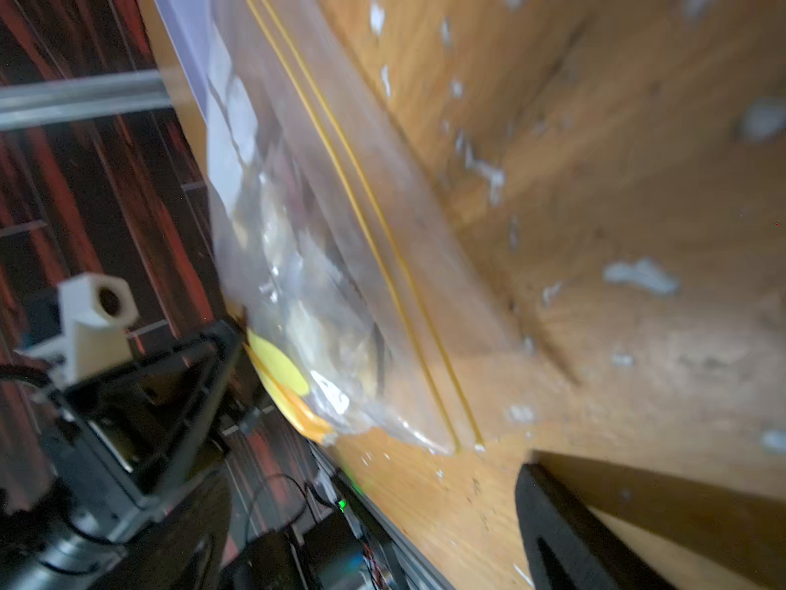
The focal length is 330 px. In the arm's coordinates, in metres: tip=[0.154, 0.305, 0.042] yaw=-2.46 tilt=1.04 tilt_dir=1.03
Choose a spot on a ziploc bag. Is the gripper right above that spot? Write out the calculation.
Ziploc bag: at (385, 343)
Spot straight below the gripper: (466, 419)
Offset right in the picture ≈ -0.032 m
Offset up in the picture ≈ 0.009 m
Picture right, in the arm's axes = (cos(yaw), sin(yaw)) = (cos(-2.46), sin(-2.46)) = (-0.777, -0.630)
Picture up, in the arm's axes = (-sin(yaw), cos(yaw)) = (0.630, -0.777)
Move = offset right × picture right + offset up × picture up = -0.032 × (-0.777, -0.630) + 0.009 × (0.630, -0.777) = (0.031, 0.013) m
Goal = tip + move = (0.154, 0.305) + (0.031, 0.013) = (0.185, 0.318) m
Length of the move = √(0.031² + 0.013²) = 0.034 m
Lined up (within 0.02 m)? 0.034 ≥ 0.02, so no
